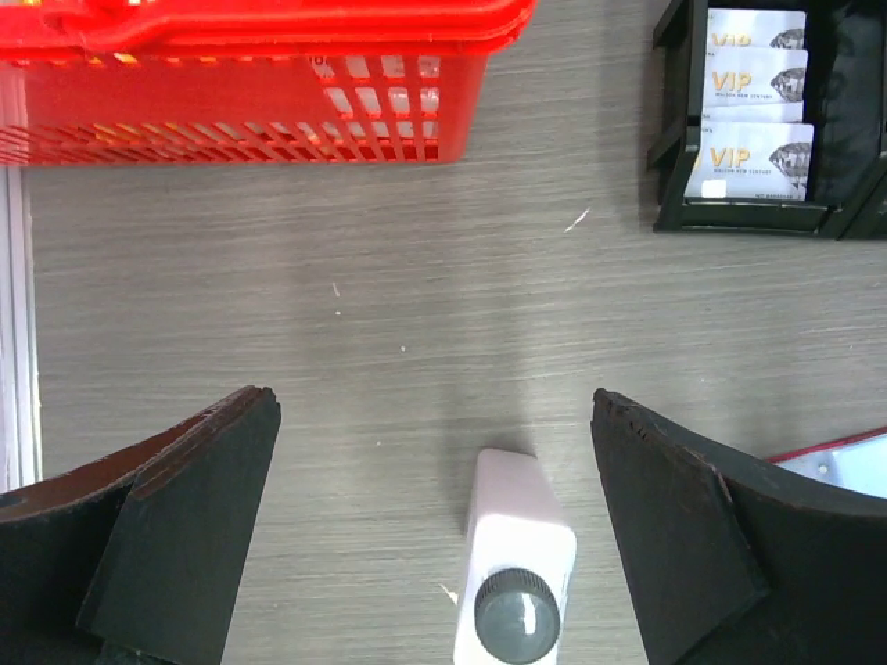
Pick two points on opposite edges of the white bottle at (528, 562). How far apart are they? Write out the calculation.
Real size ≈ 4.7 cm
Endpoints: (467, 556), (572, 568)
Size in pixels = √((572 − 467)² + (568 − 556)²) = 106 px
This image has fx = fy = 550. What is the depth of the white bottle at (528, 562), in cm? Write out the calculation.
Distance = focal length × real size ÷ size in pixels = 550 × 4.7 ÷ 106 = 24.4 cm
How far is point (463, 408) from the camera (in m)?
0.401
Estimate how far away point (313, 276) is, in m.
0.410
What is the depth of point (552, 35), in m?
0.401
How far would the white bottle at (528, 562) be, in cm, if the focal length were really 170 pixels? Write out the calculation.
Distance = focal length × real size ÷ size in pixels = 170 × 4.7 ÷ 106 = 7.5 cm
